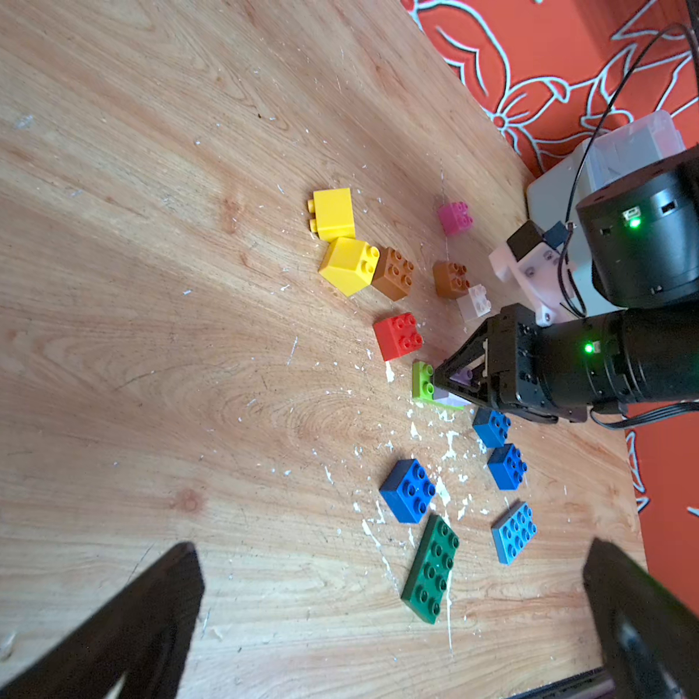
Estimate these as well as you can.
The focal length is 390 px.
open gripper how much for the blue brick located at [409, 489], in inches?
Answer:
Just about 1.6 inches.
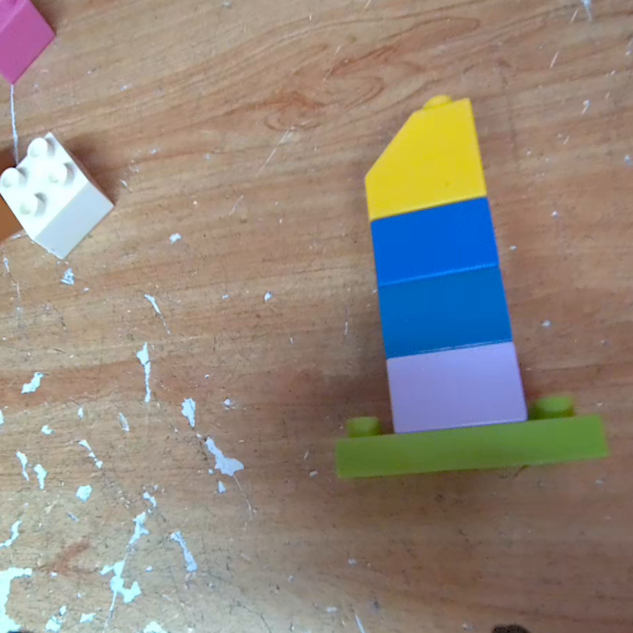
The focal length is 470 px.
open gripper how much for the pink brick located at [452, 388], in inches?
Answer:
Just about 0.8 inches.
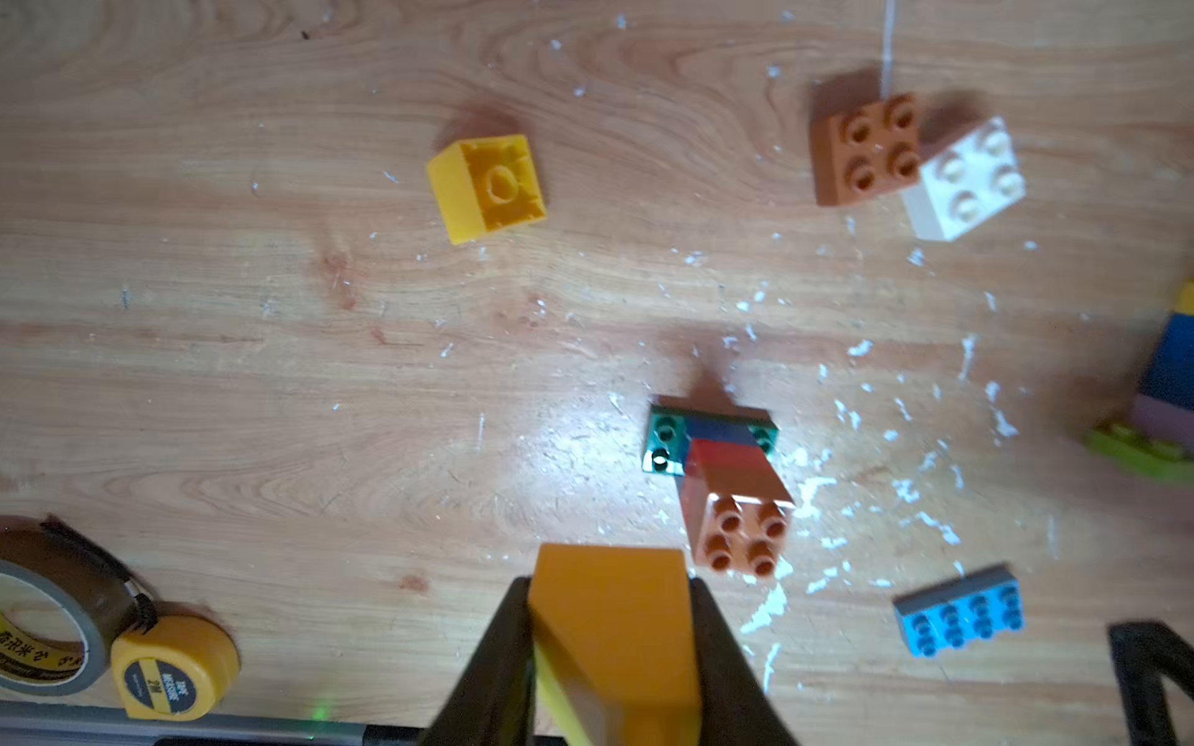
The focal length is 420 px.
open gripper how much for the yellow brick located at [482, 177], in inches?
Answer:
Just about 1.6 inches.
